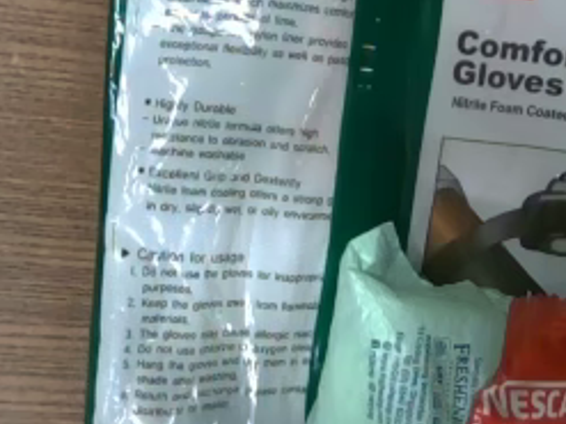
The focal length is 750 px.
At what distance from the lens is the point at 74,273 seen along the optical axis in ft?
0.589

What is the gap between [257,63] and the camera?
16.4cm

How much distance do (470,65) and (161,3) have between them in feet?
0.235

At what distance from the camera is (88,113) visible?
17.4 cm

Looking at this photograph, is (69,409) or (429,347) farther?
(69,409)

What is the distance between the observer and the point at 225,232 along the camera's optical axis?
0.169m

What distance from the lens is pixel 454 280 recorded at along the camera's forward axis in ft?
0.590

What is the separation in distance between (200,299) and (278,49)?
0.059 meters

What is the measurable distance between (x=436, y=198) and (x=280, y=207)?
3.7cm

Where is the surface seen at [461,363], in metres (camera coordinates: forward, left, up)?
(0.139, -0.033, -0.027)

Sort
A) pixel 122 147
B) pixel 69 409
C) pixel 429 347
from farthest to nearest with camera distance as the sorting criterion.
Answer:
pixel 69 409
pixel 122 147
pixel 429 347

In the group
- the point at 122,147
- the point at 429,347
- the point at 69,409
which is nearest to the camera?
the point at 429,347

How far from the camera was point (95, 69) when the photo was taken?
17.2 cm

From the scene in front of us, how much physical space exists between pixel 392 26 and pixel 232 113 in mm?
41

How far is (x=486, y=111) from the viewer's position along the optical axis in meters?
0.172

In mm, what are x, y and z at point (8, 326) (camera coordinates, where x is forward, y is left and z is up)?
(180, 65, -27)

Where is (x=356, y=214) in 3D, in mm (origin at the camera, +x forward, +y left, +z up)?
(174, -17, 0)

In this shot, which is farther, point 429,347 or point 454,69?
point 454,69

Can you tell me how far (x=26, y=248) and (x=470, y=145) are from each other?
107mm

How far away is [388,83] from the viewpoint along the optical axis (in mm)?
168

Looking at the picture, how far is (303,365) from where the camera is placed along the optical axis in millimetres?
178

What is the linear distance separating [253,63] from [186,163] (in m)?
0.027

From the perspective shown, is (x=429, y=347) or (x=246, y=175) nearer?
(x=429, y=347)
